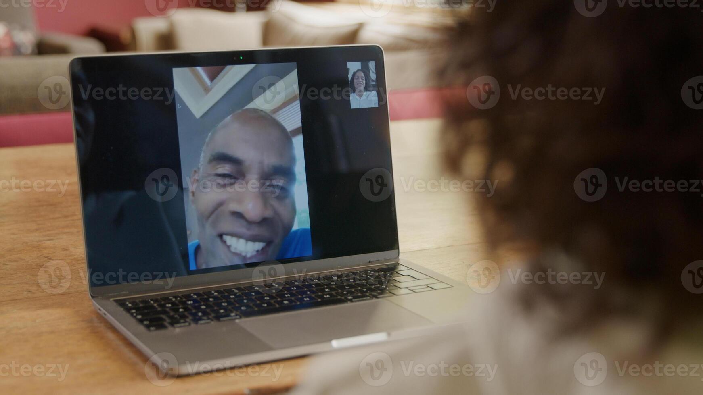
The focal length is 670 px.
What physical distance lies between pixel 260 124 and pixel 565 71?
594 mm

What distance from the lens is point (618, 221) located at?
0.29 metres

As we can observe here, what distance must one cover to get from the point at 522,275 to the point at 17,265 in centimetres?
76

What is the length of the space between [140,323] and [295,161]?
297 millimetres

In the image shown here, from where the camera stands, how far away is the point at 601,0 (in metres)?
0.28

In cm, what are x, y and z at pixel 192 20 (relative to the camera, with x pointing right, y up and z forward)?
(-120, 134, 505)

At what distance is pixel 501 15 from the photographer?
29cm

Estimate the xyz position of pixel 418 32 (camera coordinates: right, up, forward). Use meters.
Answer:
(0.04, 0.09, 0.37)

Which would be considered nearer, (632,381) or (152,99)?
(632,381)

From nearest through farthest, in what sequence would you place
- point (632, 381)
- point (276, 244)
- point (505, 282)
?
point (632, 381), point (505, 282), point (276, 244)

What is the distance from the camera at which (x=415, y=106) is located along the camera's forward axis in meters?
2.57

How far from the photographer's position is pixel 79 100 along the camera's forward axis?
0.79 m

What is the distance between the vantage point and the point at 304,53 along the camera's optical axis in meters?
0.89

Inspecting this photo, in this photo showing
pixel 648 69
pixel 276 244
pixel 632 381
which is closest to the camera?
pixel 648 69

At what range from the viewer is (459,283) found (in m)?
0.78

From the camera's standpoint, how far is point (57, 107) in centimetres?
327

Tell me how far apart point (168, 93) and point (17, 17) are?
6.56 m

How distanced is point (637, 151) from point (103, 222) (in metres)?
0.66

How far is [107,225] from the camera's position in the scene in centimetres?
79

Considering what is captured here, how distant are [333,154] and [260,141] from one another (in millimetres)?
107

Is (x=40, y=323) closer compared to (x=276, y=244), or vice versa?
(x=40, y=323)

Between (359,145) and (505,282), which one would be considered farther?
(359,145)

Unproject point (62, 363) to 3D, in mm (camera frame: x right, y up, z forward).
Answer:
(-258, -149, 596)
